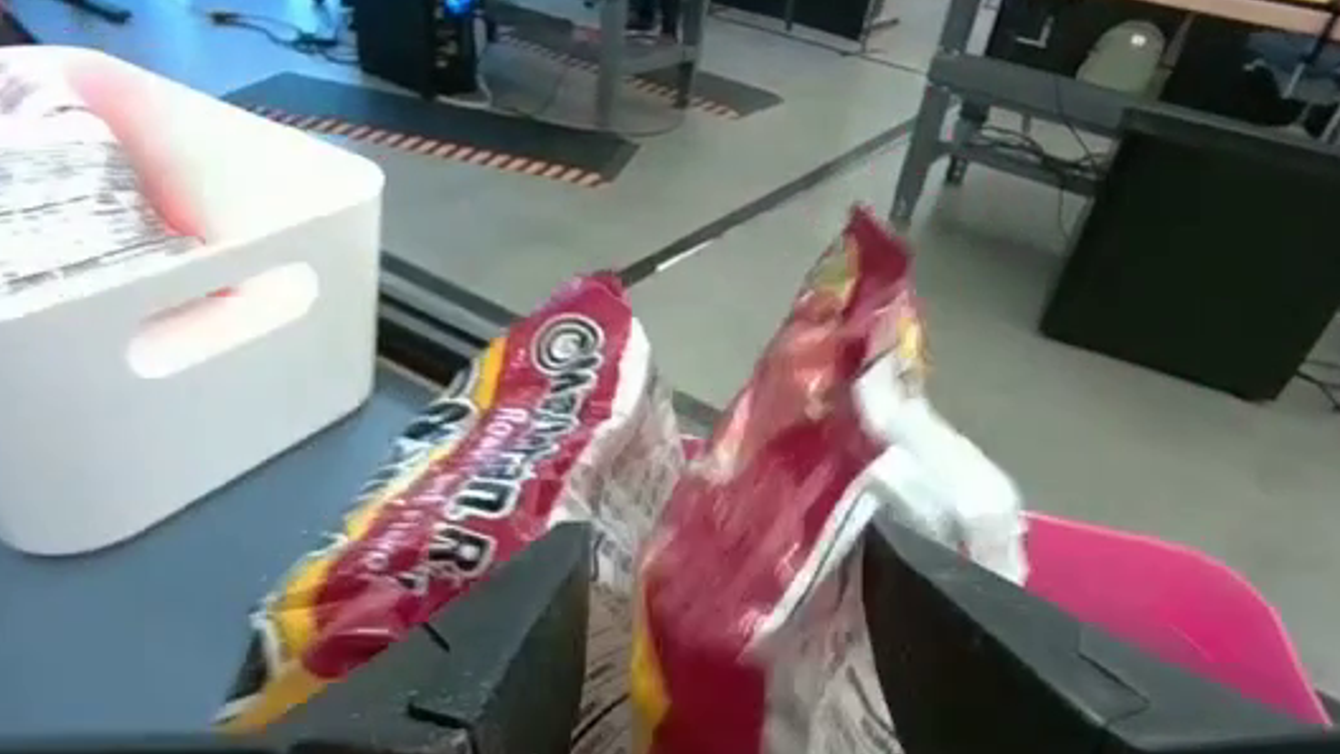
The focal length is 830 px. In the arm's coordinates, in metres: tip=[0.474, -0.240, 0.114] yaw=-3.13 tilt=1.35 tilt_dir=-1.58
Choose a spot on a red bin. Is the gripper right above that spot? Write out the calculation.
Red bin: pixel (1133, 605)
Going straight down, the gripper lands at: (741, 584)
Gap right in the picture ≈ 0.102 m
Gap up in the picture ≈ 0.053 m (measured in the arm's xy plane; from this camera angle, the point appears below the landing spot)
Picture right, in the arm's axes = (cos(yaw), sin(yaw)) = (cos(-3.13), sin(-3.13)) = (-1.000, -0.012)
Picture up, in the arm's axes = (-sin(yaw), cos(yaw)) = (0.012, -1.000)
Move = gap right × picture right + gap up × picture up = 0.102 × (-1.000, -0.012) + 0.053 × (0.012, -1.000) = (-0.101, -0.054) m
Goal = tip + move = (0.474, -0.240) + (-0.101, -0.054) = (0.373, -0.294) m
Length of the move = √((-0.101)² + (-0.054)²) = 0.115 m
Lined up (within 0.02 m)? 0.115 ≥ 0.02, so no
